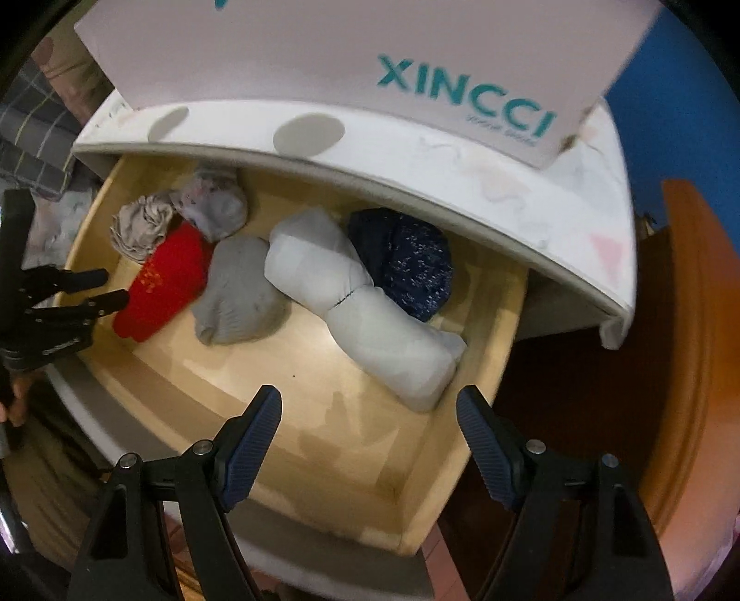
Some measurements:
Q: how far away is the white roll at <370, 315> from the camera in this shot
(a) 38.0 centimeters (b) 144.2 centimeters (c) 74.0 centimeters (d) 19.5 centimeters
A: d
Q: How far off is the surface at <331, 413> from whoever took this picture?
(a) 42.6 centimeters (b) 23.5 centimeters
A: b
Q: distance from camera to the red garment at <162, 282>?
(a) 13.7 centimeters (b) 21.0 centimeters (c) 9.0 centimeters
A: b
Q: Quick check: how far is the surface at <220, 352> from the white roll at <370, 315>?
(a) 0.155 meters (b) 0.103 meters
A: a
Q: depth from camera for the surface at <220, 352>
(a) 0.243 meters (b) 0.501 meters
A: a
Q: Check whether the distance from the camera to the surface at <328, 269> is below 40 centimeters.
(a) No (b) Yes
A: b
